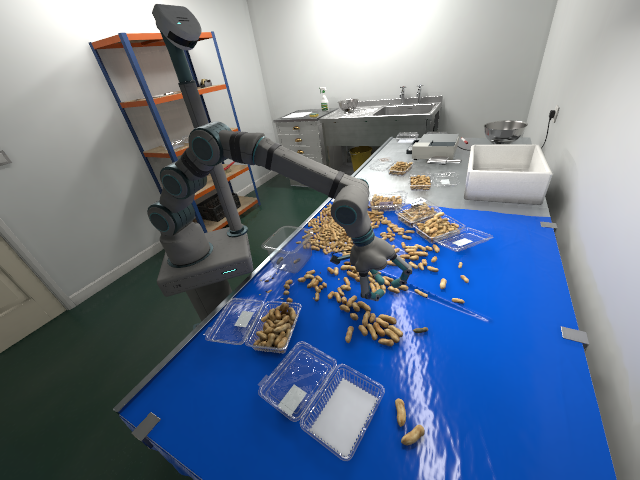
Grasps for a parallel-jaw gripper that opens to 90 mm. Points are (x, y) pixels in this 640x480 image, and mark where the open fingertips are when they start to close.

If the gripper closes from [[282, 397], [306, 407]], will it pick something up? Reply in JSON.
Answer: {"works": true}

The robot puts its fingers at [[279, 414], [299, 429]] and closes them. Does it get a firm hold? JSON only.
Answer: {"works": false, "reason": "slips"}

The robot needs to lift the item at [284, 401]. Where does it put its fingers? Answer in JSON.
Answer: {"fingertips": [[278, 400], [309, 405]]}

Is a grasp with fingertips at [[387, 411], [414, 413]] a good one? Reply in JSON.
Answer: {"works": true}

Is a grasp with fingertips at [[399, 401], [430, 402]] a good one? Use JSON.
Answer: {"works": false, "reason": "finger_hits_object"}

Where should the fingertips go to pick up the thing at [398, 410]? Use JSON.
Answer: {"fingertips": [[391, 413], [411, 414]]}

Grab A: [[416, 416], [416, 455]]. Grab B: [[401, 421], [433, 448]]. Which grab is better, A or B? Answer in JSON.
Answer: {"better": "A", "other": "blocked"}

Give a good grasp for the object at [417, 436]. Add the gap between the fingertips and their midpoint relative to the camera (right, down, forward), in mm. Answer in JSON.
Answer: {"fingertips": [[408, 427], [420, 448]], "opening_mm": 42, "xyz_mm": [194, 408, 580]}

